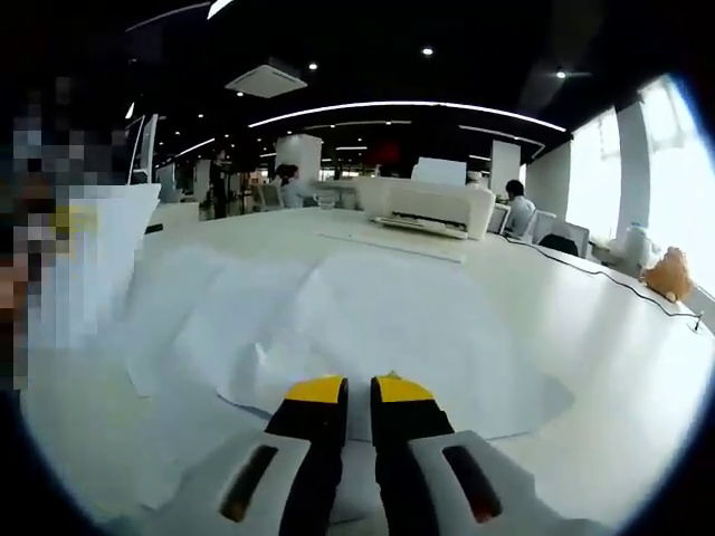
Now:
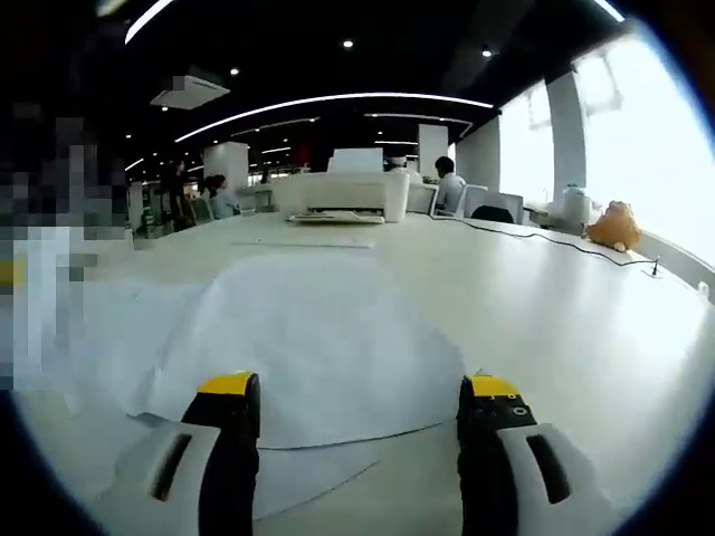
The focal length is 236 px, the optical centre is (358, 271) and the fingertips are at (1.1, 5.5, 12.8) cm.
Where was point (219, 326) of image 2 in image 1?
[321, 316]
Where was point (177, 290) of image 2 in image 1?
[271, 273]
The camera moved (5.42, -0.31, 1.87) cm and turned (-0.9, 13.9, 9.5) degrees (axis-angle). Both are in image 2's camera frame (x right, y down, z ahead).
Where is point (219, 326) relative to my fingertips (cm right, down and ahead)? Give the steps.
In image 1: (321, 316)
Lens distortion: too large to triangulate
Estimated depth ≈ 16.5 cm
Right of the camera ≈ -11.3 cm
Down from the camera ≈ 4.5 cm
From the fingertips = (right, down, depth) - fingertips = (-11.3, 4.5, 16.5) - (1.1, 5.5, 12.8) = (-12.4, -1.0, 3.7) cm
Between the fingers? no
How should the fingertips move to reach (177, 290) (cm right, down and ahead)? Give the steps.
In image 1: (271, 273)
Lens distortion: too large to triangulate
Estimated depth ≈ 22.5 cm
Right of the camera ≈ -22.2 cm
Down from the camera ≈ 2.4 cm
From the fingertips = (right, down, depth) - fingertips = (-22.2, 2.4, 22.5) - (1.1, 5.5, 12.8) = (-23.3, -3.1, 9.7) cm
Between the fingers? no
